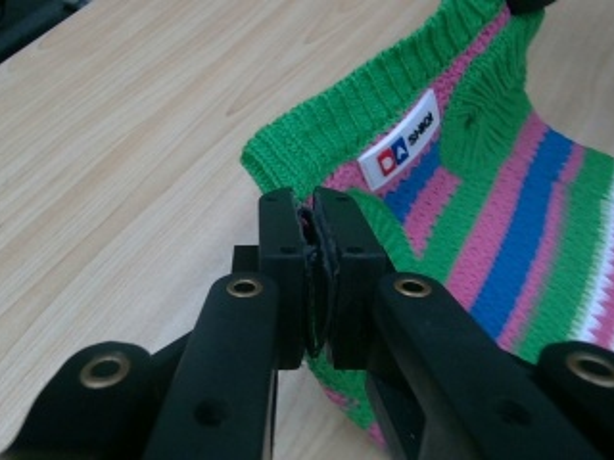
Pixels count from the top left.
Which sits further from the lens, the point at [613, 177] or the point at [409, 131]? the point at [613, 177]
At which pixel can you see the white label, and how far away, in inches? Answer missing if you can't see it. [398, 140], 6.1 inches
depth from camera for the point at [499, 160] 7.8 inches
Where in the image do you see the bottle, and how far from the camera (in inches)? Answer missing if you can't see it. missing
